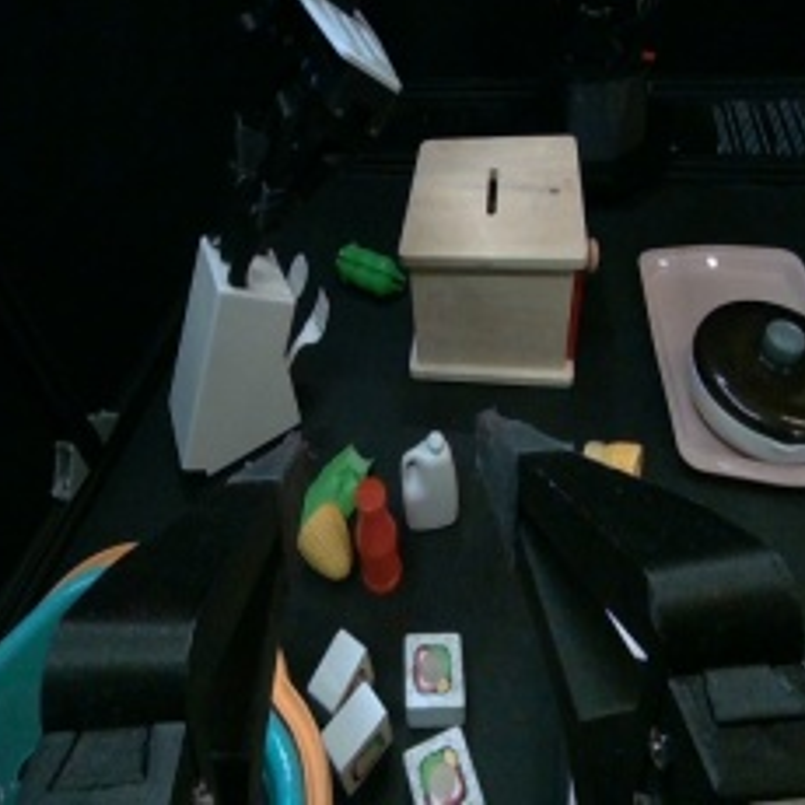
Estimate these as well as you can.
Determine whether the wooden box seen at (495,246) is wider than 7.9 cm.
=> yes
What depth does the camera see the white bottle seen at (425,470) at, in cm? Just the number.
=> 40.1
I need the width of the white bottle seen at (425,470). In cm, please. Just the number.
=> 3.9
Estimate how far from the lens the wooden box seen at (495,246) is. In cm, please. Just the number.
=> 45.0
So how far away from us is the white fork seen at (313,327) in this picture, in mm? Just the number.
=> 478
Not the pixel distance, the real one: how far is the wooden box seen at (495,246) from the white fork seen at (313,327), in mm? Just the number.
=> 163
